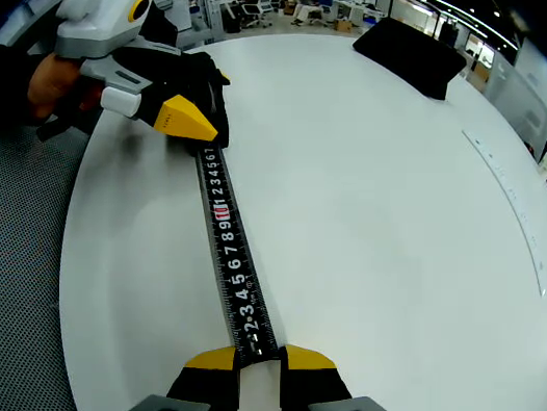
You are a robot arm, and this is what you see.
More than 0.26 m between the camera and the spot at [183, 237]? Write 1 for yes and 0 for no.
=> 0
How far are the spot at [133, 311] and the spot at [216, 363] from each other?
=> 0.09 m
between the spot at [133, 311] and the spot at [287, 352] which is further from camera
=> The spot at [133, 311]
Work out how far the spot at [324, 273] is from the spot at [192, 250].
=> 0.09 m
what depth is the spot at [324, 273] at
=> 0.13 m
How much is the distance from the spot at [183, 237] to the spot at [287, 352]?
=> 0.10 m
